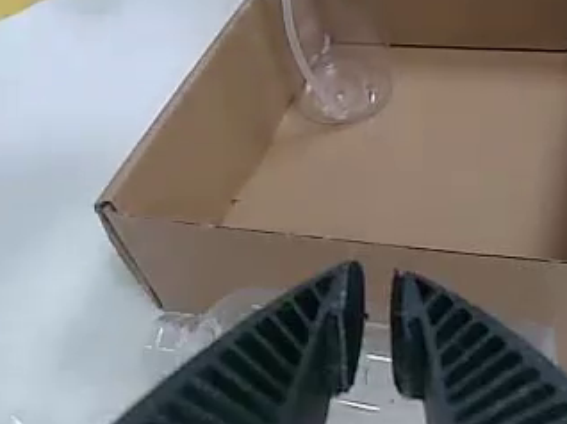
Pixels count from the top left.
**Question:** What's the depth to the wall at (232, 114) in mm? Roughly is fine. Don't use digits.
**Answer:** three hundred nineteen millimetres

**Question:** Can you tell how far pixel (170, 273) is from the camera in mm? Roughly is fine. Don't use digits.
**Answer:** two hundred seventy-five millimetres

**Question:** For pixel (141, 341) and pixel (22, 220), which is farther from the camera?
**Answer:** pixel (22, 220)

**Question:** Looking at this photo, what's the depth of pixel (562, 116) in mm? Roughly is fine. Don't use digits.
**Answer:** three hundred fourteen millimetres

